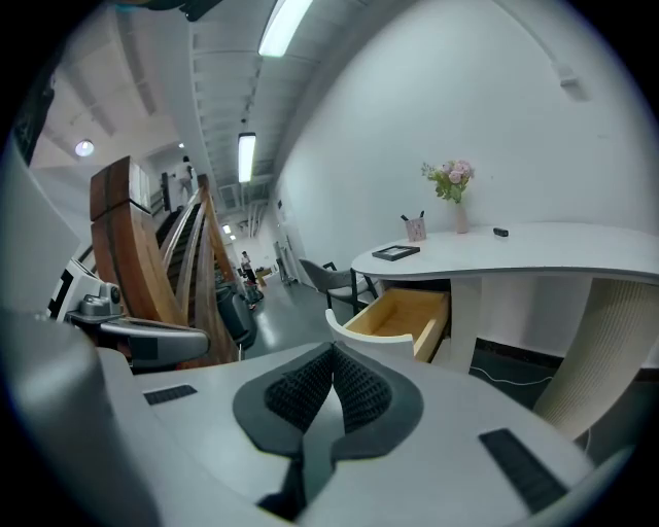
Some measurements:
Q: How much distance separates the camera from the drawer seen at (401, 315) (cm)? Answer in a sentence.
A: In this image, the depth of the drawer seen at (401, 315) is roughly 56.9 centimetres.
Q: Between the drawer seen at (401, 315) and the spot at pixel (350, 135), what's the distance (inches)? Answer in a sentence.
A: From the drawer seen at (401, 315) to the spot at pixel (350, 135) it is 53.9 inches.
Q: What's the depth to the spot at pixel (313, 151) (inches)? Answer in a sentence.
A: The estimated depth of the spot at pixel (313, 151) from the camera is 61.8 inches.
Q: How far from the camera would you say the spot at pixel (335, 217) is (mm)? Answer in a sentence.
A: In this image, the depth of the spot at pixel (335, 217) is roughly 1654 millimetres.
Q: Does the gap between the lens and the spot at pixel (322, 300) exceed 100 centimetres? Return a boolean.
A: True
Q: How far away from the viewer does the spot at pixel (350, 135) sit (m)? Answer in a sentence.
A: The spot at pixel (350, 135) has a depth from the camera of 1.065 metres.
